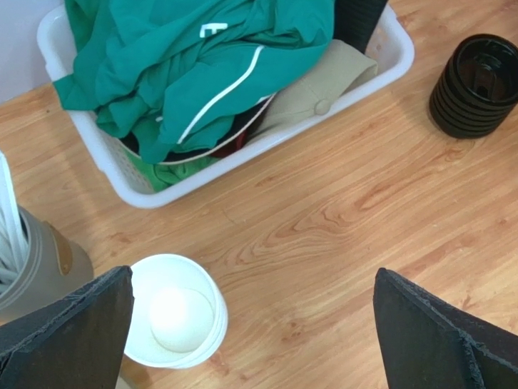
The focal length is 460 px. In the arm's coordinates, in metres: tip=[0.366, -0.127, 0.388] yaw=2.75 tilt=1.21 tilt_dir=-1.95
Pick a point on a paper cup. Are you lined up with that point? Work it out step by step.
Paper cup: at (56, 270)
Going straight down, the gripper lands at: (262, 353)
Offset right in the picture ≈ -0.191 m
Offset up in the picture ≈ 0.067 m
Picture right, in the arm's axes = (cos(yaw), sin(yaw)) = (cos(2.75), sin(2.75)) = (-0.924, 0.382)
Picture up, in the arm's axes = (-sin(yaw), cos(yaw)) = (-0.382, -0.924)
Move = offset right × picture right + offset up × picture up = -0.191 × (-0.924, 0.382) + 0.067 × (-0.382, -0.924) = (0.151, -0.135) m
Goal = tip + move = (0.366, -0.127) + (0.151, -0.135) = (0.517, -0.262) m
Length of the move = √(0.151² + (-0.135)²) = 0.203 m
Lined up (within 0.02 m)? 0.203 ≥ 0.02, so no
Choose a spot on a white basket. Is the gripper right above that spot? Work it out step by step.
White basket: at (389, 49)
Going straight down, the gripper lands at: (262, 353)
Offset right in the picture ≈ 0.140 m
Offset up in the picture ≈ 0.319 m
Picture right, in the arm's axes = (cos(yaw), sin(yaw)) = (cos(2.75), sin(2.75)) = (-0.924, 0.382)
Picture up, in the arm's axes = (-sin(yaw), cos(yaw)) = (-0.382, -0.924)
Move = offset right × picture right + offset up × picture up = 0.140 × (-0.924, 0.382) + 0.319 × (-0.382, -0.924) = (-0.251, -0.241) m
Goal = tip + move = (0.366, -0.127) + (-0.251, -0.241) = (0.115, -0.368) m
Length of the move = √((-0.251)² + (-0.241)²) = 0.348 m
Lined up (within 0.02 m)? 0.348 ≥ 0.02, so no
